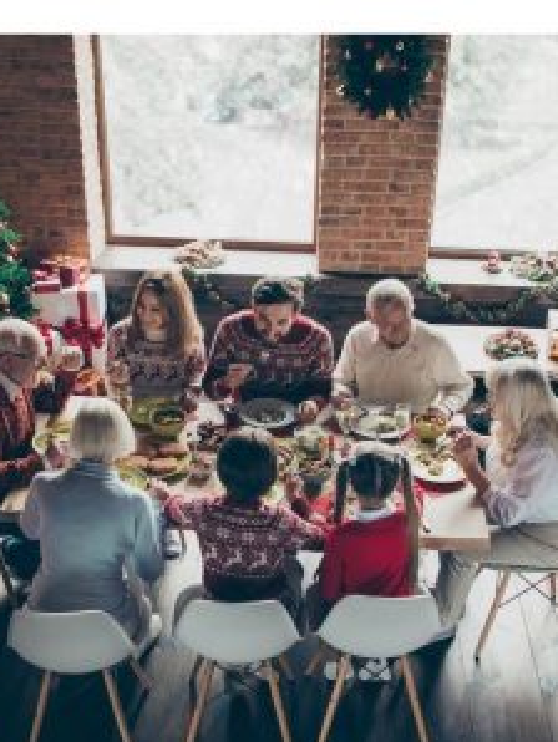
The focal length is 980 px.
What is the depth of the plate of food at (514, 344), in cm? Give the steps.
Endpoints: (483, 347), (538, 344)
Actual size ~ 31.5 cm
Apparent size = sqrt((538 - 483)**2 + (347 - 344)**2) = 55 px
Depth = focal length * actual size / apparent size = 980 * 31.5 / 55 = 561.3 cm
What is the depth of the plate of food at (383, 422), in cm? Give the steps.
Endpoints: (350, 422), (410, 427)
Actual size ~ 24.3 cm
Apparent size = sqrt((410 - 350)**2 + (427 - 422)**2) = 60 px
Depth = focal length * actual size / apparent size = 980 * 24.3 / 60 = 396.9 cm
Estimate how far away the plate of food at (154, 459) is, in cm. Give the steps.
Endpoints: (119, 462), (189, 461)
Actual size ~ 26.8 cm
Apparent size = sqrt((189 - 119)**2 + (462 - 461)**2) = 70 px
Depth = focal length * actual size / apparent size = 980 * 26.8 / 70 = 375.2 cm
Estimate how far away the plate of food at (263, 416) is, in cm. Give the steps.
Endpoints: (238, 413), (296, 416)
Actual size ~ 24.3 cm
Apparent size = sqrt((296 - 238)**2 + (416 - 413)**2) = 58 px
Depth = focal length * actual size / apparent size = 980 * 24.3 / 58 = 410.6 cm
